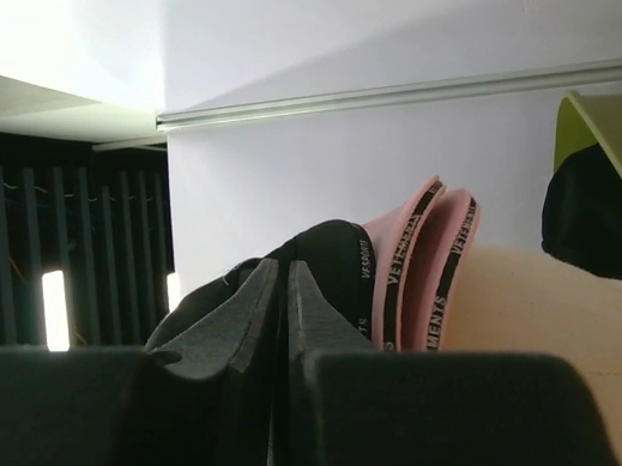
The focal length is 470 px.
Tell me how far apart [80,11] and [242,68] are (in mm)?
271

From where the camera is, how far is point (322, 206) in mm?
944

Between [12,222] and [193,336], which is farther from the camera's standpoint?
[12,222]

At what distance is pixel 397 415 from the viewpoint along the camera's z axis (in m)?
0.032

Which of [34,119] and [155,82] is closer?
[155,82]

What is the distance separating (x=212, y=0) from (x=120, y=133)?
5.949ft

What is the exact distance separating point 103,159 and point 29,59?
1964mm

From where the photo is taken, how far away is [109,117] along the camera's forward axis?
1665 mm

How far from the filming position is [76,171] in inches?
88.03

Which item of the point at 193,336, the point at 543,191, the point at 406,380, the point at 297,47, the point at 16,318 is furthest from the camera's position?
the point at 16,318

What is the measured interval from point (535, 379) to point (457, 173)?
876mm

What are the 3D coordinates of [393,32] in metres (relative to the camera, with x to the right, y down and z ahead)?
(0.100, -0.243, 0.555)

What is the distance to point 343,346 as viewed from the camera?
8.2 centimetres

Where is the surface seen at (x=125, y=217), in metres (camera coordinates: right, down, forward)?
(-1.028, -0.087, 2.558)

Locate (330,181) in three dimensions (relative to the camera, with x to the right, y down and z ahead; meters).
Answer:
(0.038, -0.104, 0.934)

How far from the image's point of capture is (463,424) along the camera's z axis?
3.2cm

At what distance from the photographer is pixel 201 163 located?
1.013 metres

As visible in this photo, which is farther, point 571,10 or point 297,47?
point 297,47

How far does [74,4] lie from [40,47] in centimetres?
15.6

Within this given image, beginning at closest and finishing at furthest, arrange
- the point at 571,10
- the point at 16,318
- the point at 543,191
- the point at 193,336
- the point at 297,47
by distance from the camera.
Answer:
1. the point at 193,336
2. the point at 571,10
3. the point at 297,47
4. the point at 543,191
5. the point at 16,318

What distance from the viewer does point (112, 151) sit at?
8.085ft

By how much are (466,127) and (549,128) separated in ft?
0.455

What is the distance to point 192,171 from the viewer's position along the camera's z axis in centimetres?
102.2
